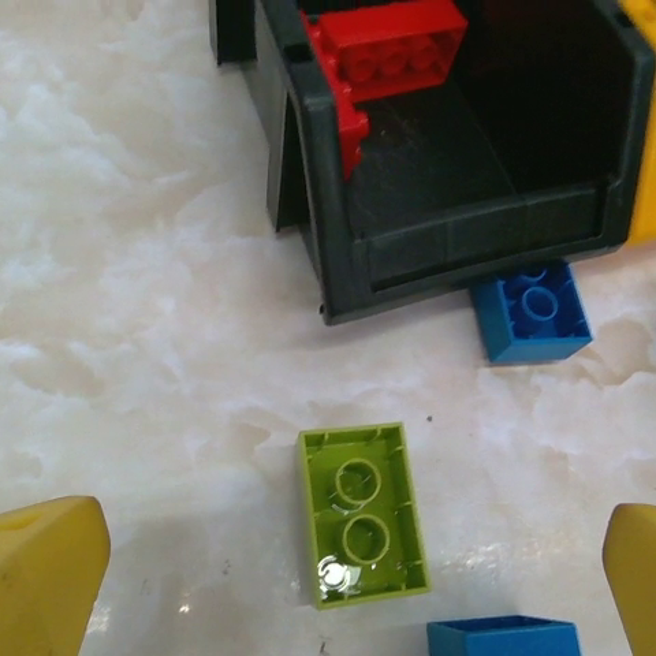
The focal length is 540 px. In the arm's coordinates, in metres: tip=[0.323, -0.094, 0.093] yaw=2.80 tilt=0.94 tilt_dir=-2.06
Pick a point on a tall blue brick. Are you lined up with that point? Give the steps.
Tall blue brick: at (517, 634)
Going straight down, the gripper lands at: (309, 554)
Error right in the picture ≈ 0.054 m
Error up in the picture ≈ -0.018 m
Picture right, in the arm's axes = (cos(yaw), sin(yaw)) = (cos(2.80), sin(2.80)) = (-0.942, 0.335)
Picture up, in the arm's axes = (-sin(yaw), cos(yaw)) = (-0.335, -0.942)
Move = error right · picture right + error up · picture up = 0.054 · (-0.942, 0.335) + (-0.018) · (-0.335, -0.942) = (-0.045, 0.035) m
New position = tip + move = (0.323, -0.094) + (-0.045, 0.035) = (0.278, -0.059) m
Length of the move = √((-0.045)² + 0.035²) = 0.057 m
Lined up (within 0.02 m)? 0.057 ≥ 0.02, so no
